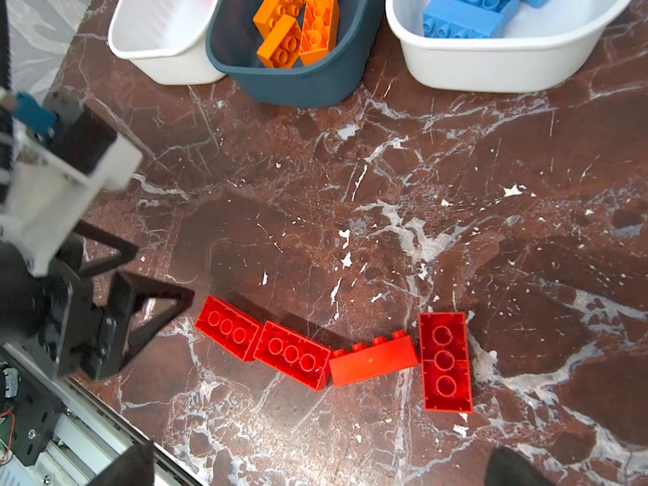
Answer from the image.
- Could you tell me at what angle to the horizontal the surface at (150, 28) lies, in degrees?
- approximately 84°
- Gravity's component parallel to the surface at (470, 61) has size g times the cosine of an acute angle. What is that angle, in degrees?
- approximately 12°
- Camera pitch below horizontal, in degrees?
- approximately 63°
